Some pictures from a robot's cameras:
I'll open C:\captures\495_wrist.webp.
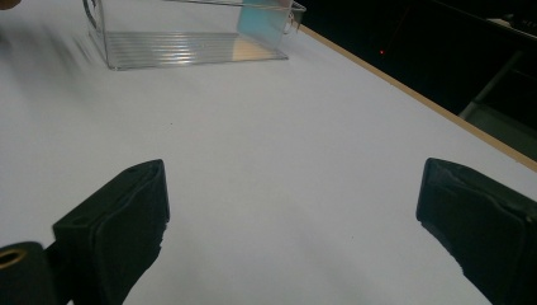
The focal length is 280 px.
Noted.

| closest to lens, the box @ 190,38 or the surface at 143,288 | surface at 143,288 |
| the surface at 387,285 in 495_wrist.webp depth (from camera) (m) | 0.179 |
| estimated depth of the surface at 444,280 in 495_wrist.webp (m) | 0.193 |
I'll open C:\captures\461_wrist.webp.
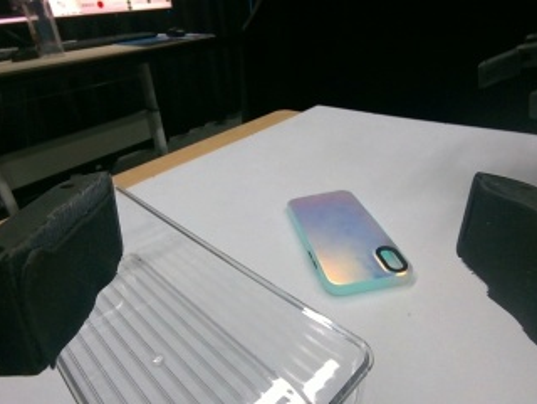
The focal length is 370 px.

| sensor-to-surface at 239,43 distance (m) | 1.473 |
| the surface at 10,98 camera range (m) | 1.504 |
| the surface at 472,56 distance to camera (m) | 0.849 |
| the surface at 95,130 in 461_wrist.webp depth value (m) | 1.702 |
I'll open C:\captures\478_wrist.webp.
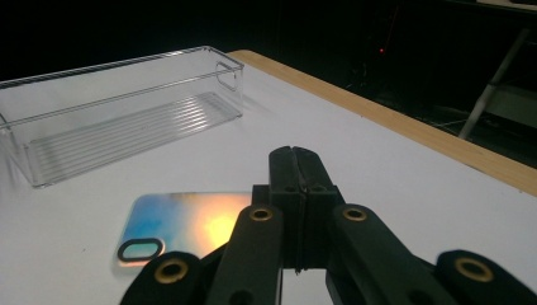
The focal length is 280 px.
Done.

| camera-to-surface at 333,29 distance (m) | 1.418 |
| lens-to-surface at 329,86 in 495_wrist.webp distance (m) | 0.387 |
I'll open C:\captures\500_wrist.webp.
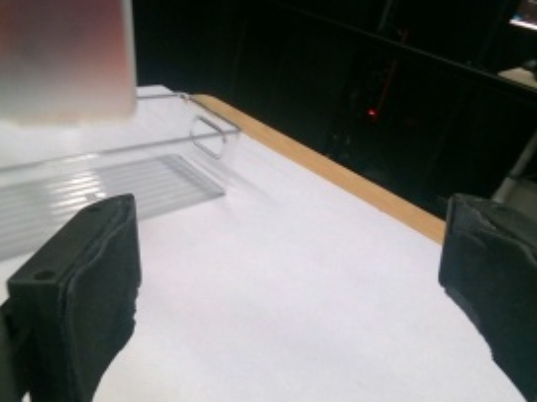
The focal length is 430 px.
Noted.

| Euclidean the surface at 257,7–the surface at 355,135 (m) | 0.951 |
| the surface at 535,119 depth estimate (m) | 1.471 |
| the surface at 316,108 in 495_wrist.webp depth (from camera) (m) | 0.331 |
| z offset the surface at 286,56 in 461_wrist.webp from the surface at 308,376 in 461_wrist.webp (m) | 1.131 |
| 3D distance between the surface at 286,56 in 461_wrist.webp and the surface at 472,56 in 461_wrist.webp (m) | 0.684 |
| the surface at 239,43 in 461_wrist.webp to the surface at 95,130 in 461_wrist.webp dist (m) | 0.797 |
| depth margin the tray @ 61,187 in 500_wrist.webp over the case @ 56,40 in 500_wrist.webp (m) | 0.194 |
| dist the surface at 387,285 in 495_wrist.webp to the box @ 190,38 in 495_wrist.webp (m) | 0.370 |
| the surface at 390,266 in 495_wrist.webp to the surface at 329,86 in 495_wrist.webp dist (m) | 0.261 |
